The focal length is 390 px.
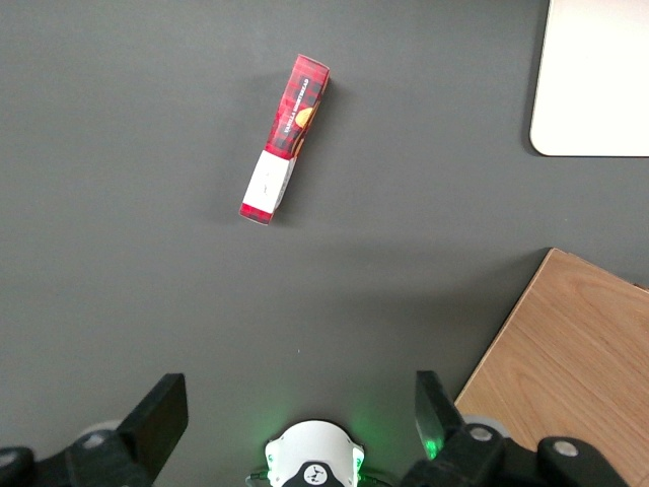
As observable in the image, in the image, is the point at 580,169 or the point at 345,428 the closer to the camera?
the point at 580,169

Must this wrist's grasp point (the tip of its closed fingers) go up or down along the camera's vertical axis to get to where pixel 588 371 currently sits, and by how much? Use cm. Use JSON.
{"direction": "down", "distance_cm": 10.1}

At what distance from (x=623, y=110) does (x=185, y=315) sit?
29.51 inches

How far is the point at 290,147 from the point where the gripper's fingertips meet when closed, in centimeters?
38.9

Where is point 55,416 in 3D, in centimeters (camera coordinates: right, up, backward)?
(-50.7, -31.2, -72.9)

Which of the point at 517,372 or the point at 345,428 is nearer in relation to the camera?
the point at 517,372

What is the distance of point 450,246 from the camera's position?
0.633 metres

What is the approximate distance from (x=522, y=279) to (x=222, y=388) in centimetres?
55.5

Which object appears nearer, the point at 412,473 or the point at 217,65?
the point at 412,473

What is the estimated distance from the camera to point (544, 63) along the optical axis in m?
0.551

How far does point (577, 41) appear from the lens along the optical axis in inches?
21.39

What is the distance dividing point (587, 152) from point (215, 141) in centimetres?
55.8

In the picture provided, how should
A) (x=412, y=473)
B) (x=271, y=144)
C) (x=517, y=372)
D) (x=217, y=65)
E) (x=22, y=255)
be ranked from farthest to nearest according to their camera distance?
(x=22, y=255)
(x=517, y=372)
(x=217, y=65)
(x=271, y=144)
(x=412, y=473)

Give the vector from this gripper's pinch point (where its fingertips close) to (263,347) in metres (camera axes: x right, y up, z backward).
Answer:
(-0.100, -0.120, -0.523)

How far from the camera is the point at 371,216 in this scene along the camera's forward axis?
618mm

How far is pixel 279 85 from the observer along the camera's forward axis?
0.562 m

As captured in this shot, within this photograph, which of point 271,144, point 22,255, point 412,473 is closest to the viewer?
point 412,473

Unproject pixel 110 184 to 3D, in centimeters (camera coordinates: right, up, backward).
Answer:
(-33.4, 9.9, -60.2)

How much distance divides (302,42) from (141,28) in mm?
223

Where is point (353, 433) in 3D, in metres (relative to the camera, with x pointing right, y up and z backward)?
(0.049, -0.350, -0.741)

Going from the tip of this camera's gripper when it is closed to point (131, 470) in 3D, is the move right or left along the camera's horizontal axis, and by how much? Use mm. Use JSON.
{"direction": "left", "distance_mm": 31}

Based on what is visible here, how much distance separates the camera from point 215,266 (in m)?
0.642

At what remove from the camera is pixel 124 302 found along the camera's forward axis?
661 millimetres

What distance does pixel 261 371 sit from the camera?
2.297 ft

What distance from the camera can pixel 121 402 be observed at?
0.720m

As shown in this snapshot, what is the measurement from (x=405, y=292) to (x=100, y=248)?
0.502 meters

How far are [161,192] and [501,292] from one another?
1.879ft
